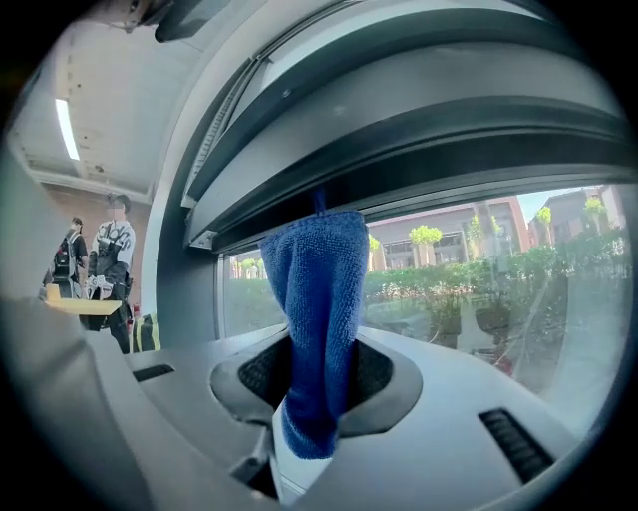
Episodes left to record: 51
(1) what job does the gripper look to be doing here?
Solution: Handling a hanging blue cloth, maybe wiping or hanging it.
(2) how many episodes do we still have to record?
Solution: There are 51 episodes left to record.
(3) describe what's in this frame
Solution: A fisheye wrist view shows a blue cloth hanging in front of the gripper by a window, with greenery and buildings outside and people off to the left.
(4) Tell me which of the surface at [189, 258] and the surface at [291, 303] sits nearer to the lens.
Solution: The nearer one is the surface at [291, 303].
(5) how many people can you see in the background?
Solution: There are two people in the background.
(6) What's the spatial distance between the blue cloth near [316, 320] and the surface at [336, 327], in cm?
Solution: Around 1.1 cm, point to point.
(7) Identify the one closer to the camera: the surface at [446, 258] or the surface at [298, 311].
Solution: The surface at [298, 311] is closest.
